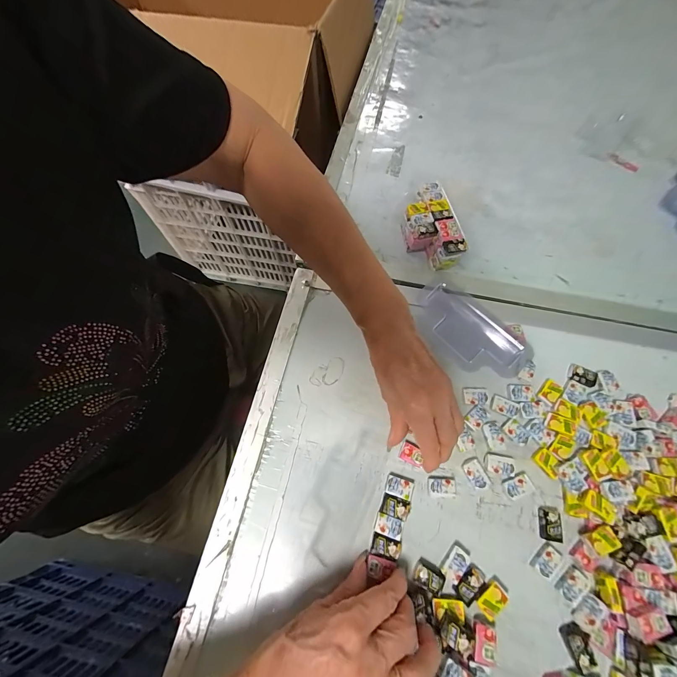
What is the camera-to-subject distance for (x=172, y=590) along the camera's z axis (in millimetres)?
795

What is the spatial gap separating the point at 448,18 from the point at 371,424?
0.836 metres

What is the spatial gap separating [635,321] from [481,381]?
0.216m

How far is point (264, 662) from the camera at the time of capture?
202 millimetres

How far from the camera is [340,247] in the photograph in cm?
26.1

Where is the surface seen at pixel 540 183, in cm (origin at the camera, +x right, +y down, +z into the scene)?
(30.5, -23.3, 45.5)

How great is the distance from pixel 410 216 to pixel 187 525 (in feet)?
1.586

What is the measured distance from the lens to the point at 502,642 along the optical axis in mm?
254

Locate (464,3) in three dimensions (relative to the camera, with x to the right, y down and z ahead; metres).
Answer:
(0.271, -0.724, 0.652)

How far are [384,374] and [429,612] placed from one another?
20.1 centimetres

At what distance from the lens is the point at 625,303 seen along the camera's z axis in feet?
1.225

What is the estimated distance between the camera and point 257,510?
293mm

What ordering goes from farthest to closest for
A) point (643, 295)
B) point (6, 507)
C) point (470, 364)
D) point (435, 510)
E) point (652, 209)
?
1. point (652, 209)
2. point (643, 295)
3. point (470, 364)
4. point (435, 510)
5. point (6, 507)

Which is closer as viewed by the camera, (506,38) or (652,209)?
(652,209)

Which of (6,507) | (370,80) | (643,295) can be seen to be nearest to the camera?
(6,507)

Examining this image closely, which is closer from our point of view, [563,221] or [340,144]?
[563,221]

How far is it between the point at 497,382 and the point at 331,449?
0.193 meters

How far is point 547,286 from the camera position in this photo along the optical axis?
383mm

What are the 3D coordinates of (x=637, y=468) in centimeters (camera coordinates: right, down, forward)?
(29.1, 12.7, 29.4)

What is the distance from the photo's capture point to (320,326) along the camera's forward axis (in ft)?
1.209

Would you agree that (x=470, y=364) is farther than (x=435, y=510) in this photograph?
Yes

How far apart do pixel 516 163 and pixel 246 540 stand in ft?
2.014

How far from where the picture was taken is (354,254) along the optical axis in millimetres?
262
